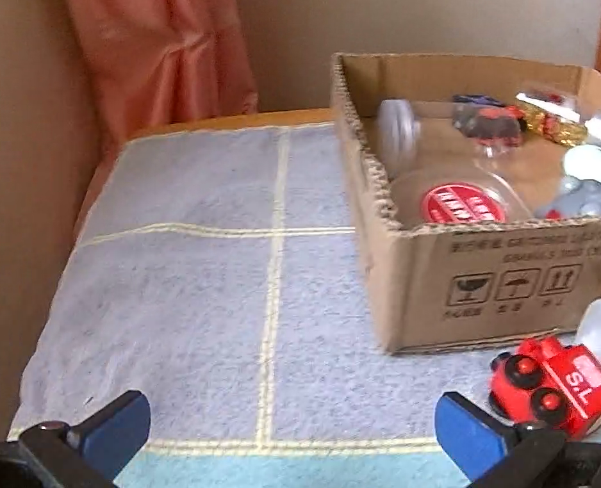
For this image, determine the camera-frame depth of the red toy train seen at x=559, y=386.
18cm.

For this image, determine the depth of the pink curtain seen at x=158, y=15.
57cm.

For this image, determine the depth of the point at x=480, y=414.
11cm.

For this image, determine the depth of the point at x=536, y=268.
20cm.

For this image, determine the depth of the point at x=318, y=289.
27cm.

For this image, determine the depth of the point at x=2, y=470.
7cm.

